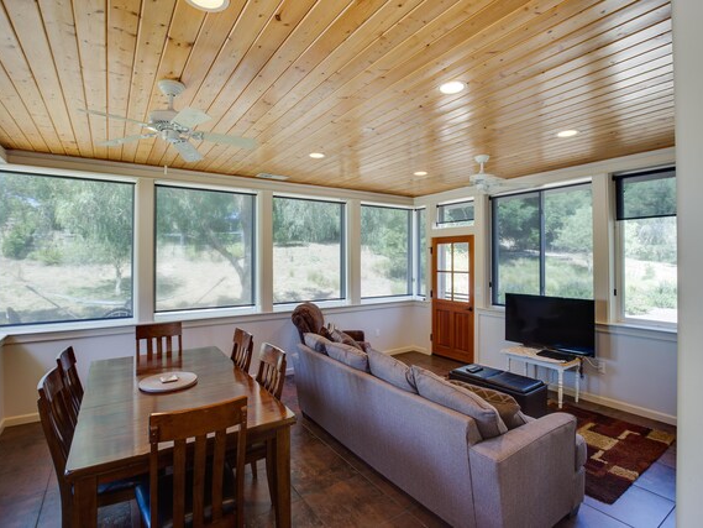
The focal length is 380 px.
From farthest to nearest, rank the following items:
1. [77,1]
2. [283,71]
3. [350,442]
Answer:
[350,442]
[283,71]
[77,1]

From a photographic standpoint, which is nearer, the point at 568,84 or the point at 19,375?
the point at 568,84

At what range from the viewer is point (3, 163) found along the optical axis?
12.1ft

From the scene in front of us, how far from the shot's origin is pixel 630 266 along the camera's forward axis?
13.6 ft

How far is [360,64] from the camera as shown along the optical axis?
2.15 metres

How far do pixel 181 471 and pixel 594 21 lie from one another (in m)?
2.68

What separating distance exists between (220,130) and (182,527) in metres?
2.78

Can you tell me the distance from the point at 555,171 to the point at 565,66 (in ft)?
9.08

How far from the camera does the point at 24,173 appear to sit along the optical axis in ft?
12.8

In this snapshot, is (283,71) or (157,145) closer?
(283,71)

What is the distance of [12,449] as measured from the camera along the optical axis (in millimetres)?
3192

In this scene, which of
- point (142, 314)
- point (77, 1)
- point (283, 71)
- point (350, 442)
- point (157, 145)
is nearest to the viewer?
point (77, 1)

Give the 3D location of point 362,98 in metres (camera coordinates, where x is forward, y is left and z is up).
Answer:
(2.58, -0.07, 1.12)

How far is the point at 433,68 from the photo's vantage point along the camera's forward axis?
2.19 m

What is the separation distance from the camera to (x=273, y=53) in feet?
6.64

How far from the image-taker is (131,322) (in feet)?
14.3

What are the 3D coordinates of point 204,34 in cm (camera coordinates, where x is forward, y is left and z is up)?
(184, 71, 111)

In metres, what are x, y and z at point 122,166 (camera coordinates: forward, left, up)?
(4.23, 2.54, 1.08)

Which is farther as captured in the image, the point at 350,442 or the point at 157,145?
the point at 157,145

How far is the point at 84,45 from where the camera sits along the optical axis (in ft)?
6.32

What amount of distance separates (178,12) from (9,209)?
349cm

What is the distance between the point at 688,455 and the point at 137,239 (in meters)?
4.83

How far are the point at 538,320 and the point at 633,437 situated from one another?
4.71ft
